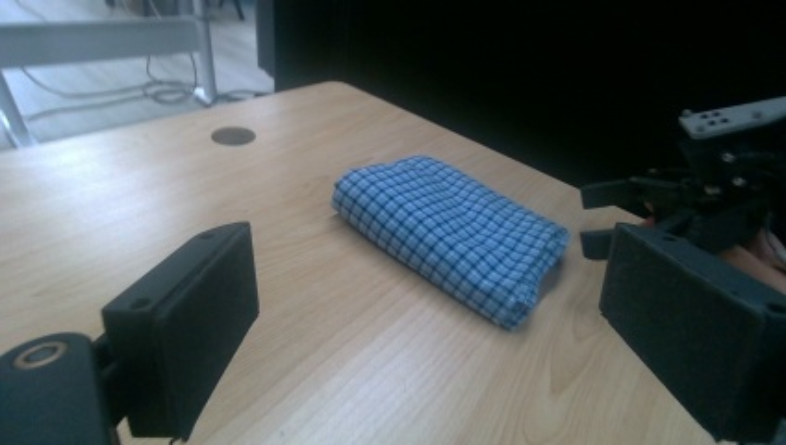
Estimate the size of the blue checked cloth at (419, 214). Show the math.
Real size ≈ 18.2 cm
Edge pixels: (345, 174), (540, 281)
Size in the image = sqrt((540 - 345)^2 + (281 - 174)^2) = 222 px
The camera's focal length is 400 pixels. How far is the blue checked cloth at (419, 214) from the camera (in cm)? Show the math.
Distance = focal length * real size / size in the image = 400 * 18.2 / 222 = 32.8 cm
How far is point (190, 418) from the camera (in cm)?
6.9
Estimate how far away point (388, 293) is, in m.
0.310
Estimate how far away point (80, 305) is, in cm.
26.3
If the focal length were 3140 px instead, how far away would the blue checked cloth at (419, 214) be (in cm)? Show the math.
Distance = focal length * real size / size in the image = 3140 * 18.2 / 222 = 257.4 cm
